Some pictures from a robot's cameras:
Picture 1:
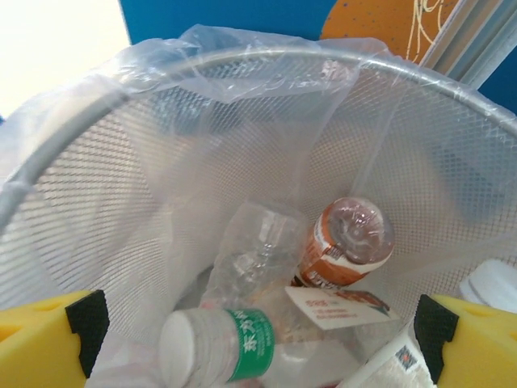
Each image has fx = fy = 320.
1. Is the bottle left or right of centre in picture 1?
Right.
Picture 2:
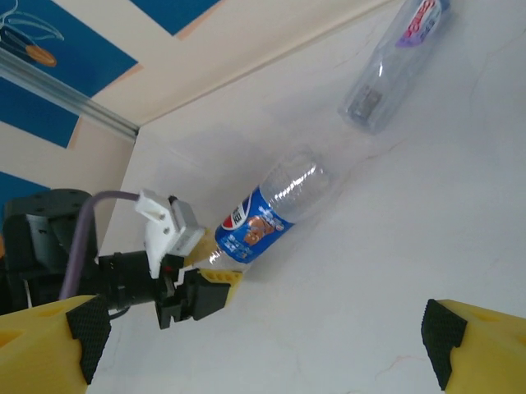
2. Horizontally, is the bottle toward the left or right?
Right.
